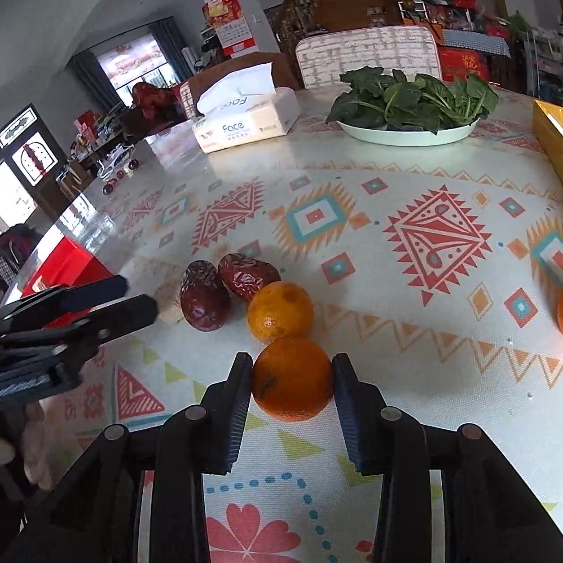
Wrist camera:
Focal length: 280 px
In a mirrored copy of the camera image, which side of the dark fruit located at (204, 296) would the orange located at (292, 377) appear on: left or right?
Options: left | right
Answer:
left
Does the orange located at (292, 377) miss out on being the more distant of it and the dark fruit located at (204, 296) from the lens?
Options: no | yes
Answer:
yes
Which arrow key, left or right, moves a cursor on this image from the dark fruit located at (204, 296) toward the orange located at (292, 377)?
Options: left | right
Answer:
right
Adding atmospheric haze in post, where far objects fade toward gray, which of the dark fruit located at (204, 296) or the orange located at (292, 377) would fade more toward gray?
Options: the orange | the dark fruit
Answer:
the dark fruit
